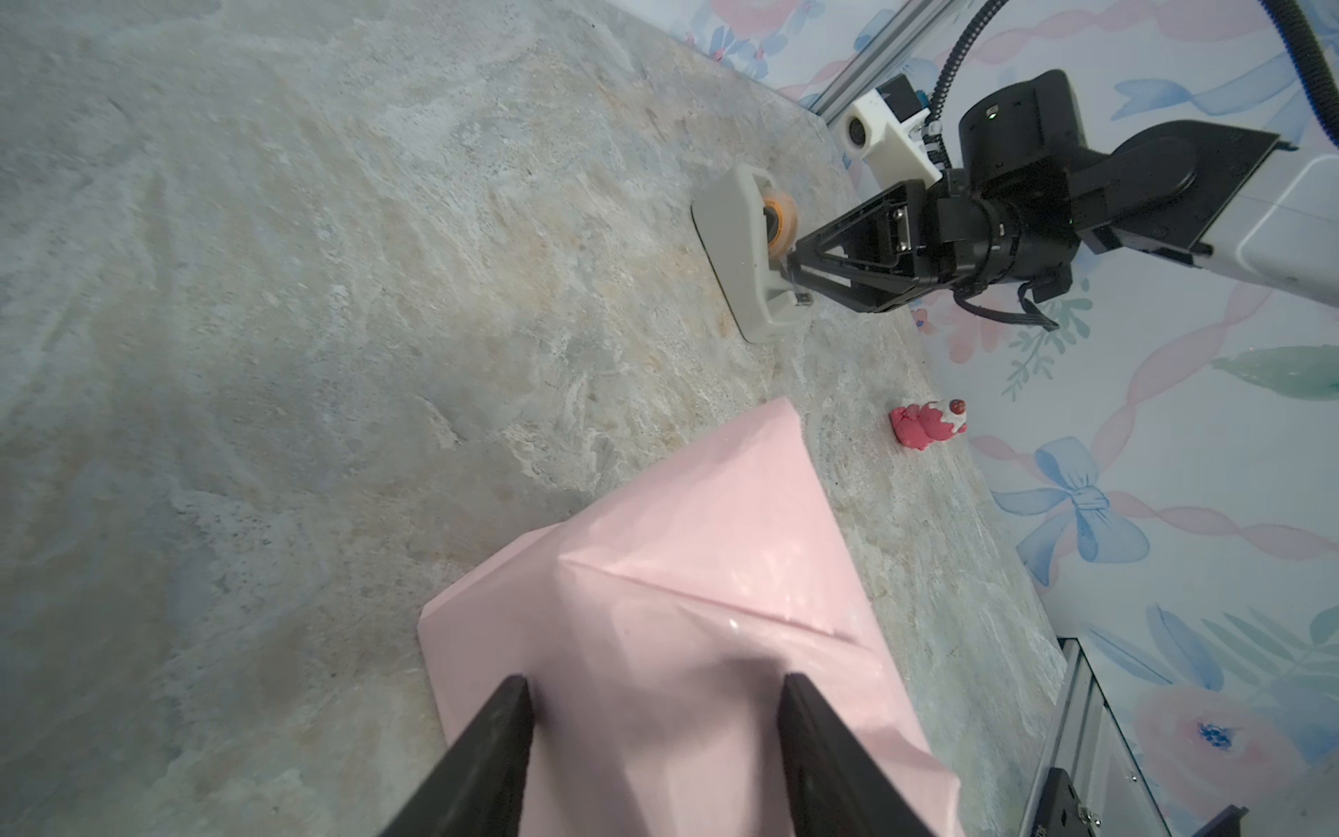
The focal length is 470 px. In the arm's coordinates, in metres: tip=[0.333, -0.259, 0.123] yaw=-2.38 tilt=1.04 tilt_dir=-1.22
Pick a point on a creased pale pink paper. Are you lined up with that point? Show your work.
Creased pale pink paper: at (689, 566)
Spot straight below the gripper: (655, 700)
Error right in the picture ≈ 0.001 m
Error up in the picture ≈ 0.023 m
Picture right, in the arm's axes = (cos(yaw), sin(yaw)) = (cos(-2.38), sin(-2.38)) = (-0.724, -0.690)
Picture up, in the arm's axes = (-sin(yaw), cos(yaw)) = (0.690, -0.724)
Move = error right · picture right + error up · picture up = 0.001 · (-0.724, -0.690) + 0.023 · (0.690, -0.724) = (0.015, -0.017) m
Goal = tip + move = (0.333, -0.259) + (0.015, -0.017) = (0.348, -0.276) m
Distance to move = √(0.015² + (-0.017)²) = 0.023 m
Lined up (within 0.02 m)? 0.023 ≥ 0.02, so no
